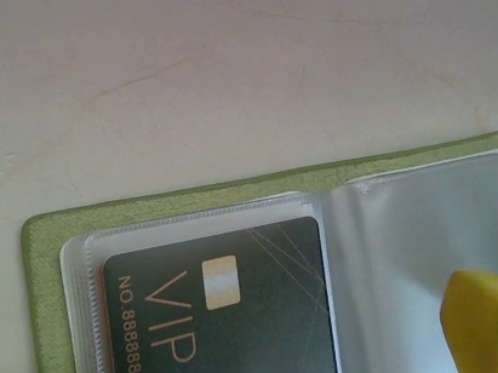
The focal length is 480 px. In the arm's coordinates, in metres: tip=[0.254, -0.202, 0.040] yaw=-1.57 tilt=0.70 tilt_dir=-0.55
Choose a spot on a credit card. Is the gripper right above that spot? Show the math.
Credit card: at (219, 321)
Going straight down, the gripper lands at: (177, 284)
Gap right in the image ≈ 0.011 m
Gap up in the image ≈ -0.010 m
Image right, in the arm's axes = (cos(yaw), sin(yaw)) = (cos(-1.57), sin(-1.57)) = (0.001, -1.000)
Image up, in the arm's axes = (-sin(yaw), cos(yaw)) = (1.000, 0.001)
Move = gap right × image right + gap up × image up = 0.011 × (0.001, -1.000) + (-0.010) × (1.000, 0.001) = (-0.010, -0.011) m
Target = tip + move = (0.254, -0.202) + (-0.010, -0.011) = (0.244, -0.213) m
Length of the move = √((-0.010)² + (-0.011)²) = 0.015 m
Lined up (within 0.02 m)? 0.015 < 0.02, so yes
